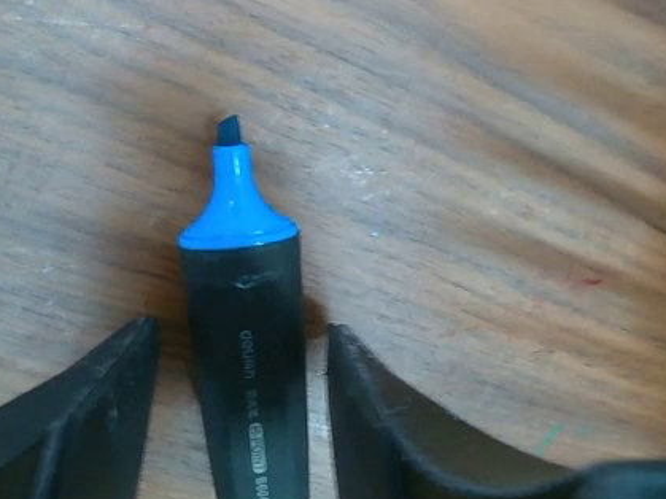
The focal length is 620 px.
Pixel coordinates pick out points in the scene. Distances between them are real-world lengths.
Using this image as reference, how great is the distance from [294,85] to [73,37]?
0.049 meters

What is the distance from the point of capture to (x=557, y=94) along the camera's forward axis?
15.2 centimetres

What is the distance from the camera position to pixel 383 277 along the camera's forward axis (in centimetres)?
15.5

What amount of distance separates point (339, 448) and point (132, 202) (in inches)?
2.74

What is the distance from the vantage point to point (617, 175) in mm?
161

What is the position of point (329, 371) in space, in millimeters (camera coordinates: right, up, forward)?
(-1, -27, 140)

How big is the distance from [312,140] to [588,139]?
69 millimetres

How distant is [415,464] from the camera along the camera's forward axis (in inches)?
2.89

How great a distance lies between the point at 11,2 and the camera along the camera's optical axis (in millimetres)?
122

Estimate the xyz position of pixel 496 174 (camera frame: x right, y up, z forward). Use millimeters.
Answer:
(39, 18, 154)

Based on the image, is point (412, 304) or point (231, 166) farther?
point (412, 304)

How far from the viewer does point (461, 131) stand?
150 millimetres

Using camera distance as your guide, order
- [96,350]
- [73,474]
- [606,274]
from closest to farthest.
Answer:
[73,474]
[96,350]
[606,274]

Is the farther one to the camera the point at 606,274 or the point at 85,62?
the point at 606,274

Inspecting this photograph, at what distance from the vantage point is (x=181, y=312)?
0.146 meters

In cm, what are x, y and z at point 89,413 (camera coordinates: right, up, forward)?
(-3.6, -2.5, 9.0)

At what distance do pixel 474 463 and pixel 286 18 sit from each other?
99 millimetres

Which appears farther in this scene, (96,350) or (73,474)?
(96,350)

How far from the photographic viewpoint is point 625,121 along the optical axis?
15.8 cm

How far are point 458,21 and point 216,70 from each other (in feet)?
0.184

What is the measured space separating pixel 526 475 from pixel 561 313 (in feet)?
0.327

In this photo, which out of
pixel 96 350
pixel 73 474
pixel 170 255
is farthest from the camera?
pixel 170 255

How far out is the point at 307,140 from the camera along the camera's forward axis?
14.2 centimetres
